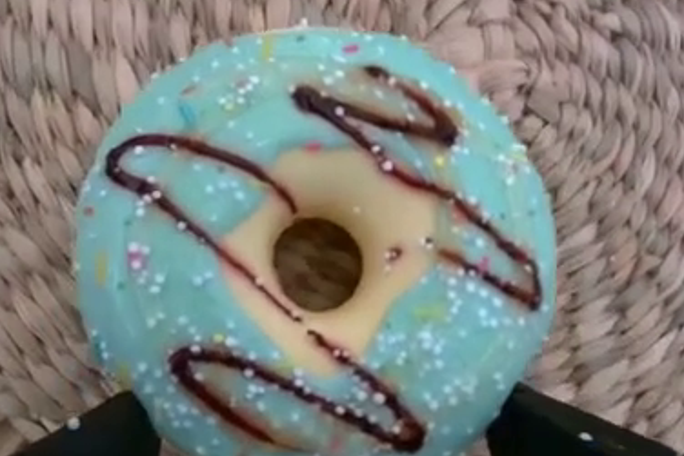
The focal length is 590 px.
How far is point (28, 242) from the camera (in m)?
0.11
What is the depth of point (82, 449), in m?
0.07
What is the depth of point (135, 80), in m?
0.12
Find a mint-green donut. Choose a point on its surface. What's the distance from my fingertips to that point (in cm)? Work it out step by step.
Where the fingertips would meet: pixel (325, 403), depth: about 10.9 cm
Mint-green donut: pixel (341, 435), depth: about 8.3 cm
Forward = object depth - fingertip depth = 8.3 - 10.9 = -2.6 cm
Right of the fingertips: about 0.0 cm
Down from the fingertips: about 0.0 cm
Total distance = sqrt(forward^2 + right^2 + down^2) = sqrt((-2.6)^2 + 0.0^2 + 0.0^2) = 2.6 cm
